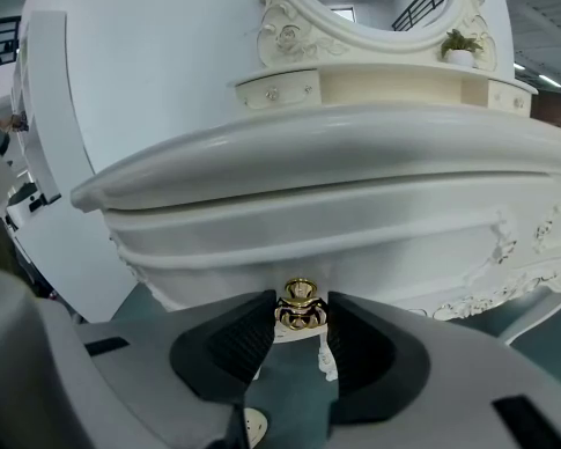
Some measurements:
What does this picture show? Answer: A gripper is lined up with the gold knob of an ornate white dressing table.
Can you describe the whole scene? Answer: An ornate white dressing table with carved trim and a mirror fills most of the view, with a small potted plant on its upper shelf. A gripper with black fingertips reaches toward a shiny gold knob on the front. The room has a dark greenish floor, a pale wall and a white shelf unit off to the left.
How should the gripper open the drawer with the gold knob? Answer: Close the jaws firmly around the knob and pull it slowly straight out.
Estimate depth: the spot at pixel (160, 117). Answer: 50.5 cm.
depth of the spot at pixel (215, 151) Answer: I'd say 6.8 cm.
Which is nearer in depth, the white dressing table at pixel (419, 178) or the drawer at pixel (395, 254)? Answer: Looks like the white dressing table.
